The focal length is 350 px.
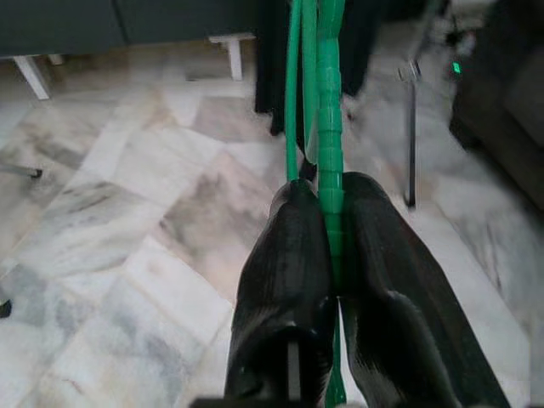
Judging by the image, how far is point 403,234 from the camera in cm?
6.5

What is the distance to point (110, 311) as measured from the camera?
0.813 meters

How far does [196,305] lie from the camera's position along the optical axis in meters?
0.822

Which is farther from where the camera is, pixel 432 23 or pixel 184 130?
pixel 184 130

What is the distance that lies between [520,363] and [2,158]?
153.4 centimetres

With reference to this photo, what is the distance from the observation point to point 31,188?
102.9cm

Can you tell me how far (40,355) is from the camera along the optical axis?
0.757 meters

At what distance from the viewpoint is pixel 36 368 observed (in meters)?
0.742

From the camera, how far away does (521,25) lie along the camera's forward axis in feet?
2.803

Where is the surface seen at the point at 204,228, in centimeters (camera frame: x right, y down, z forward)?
(-18.9, 7.5, 95.3)

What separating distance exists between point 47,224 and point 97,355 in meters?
0.413

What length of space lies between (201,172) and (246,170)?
14.0 centimetres

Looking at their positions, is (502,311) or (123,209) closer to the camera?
(502,311)

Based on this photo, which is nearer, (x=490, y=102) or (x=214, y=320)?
(x=214, y=320)

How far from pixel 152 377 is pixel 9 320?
37.6cm

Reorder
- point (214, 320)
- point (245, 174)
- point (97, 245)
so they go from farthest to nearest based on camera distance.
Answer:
point (245, 174), point (97, 245), point (214, 320)

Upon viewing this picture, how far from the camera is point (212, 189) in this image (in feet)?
3.400

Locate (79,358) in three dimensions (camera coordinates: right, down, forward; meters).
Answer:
(-0.425, 0.345, 0.753)

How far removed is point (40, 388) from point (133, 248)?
1.139 feet

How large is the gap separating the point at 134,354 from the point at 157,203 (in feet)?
1.352

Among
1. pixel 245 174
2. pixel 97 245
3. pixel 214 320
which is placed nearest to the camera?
pixel 214 320

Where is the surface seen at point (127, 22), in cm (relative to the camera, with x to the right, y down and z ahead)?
(-44.8, -54.7, 105.2)

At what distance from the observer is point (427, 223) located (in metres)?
0.970
